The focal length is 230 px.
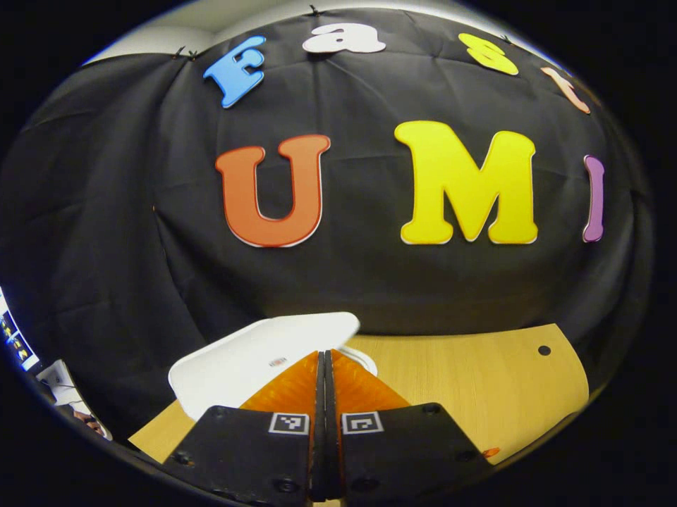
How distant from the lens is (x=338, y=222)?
459 millimetres

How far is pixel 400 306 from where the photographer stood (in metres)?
0.503

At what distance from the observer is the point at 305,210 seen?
18.28 inches

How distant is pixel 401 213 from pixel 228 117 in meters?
0.533

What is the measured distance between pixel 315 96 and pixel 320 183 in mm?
255

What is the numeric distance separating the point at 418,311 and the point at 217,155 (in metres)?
0.680

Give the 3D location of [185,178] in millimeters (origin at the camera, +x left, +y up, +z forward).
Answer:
(428, 245, 494)

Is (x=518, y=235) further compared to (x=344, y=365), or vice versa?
(x=518, y=235)

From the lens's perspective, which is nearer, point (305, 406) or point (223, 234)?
point (305, 406)

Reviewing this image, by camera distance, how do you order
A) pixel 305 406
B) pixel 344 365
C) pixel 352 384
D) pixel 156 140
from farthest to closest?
pixel 156 140, pixel 344 365, pixel 352 384, pixel 305 406

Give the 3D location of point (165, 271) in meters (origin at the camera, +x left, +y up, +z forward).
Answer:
(0.539, -0.061, 0.550)

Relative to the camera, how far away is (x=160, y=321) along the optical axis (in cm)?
52.2

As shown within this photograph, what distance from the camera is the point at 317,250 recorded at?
48.1 centimetres

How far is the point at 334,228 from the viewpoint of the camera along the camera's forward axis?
0.463 metres

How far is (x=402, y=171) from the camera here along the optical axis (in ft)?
1.329

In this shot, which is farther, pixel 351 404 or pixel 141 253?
pixel 141 253

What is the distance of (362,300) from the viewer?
0.507 metres

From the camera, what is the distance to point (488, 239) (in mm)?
397

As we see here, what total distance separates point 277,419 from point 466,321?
0.592 metres

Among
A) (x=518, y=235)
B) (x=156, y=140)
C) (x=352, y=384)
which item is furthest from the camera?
(x=156, y=140)

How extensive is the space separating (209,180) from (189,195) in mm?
79

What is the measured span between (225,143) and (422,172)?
484mm

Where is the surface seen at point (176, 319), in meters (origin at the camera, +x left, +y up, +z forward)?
(0.520, -0.240, 0.561)
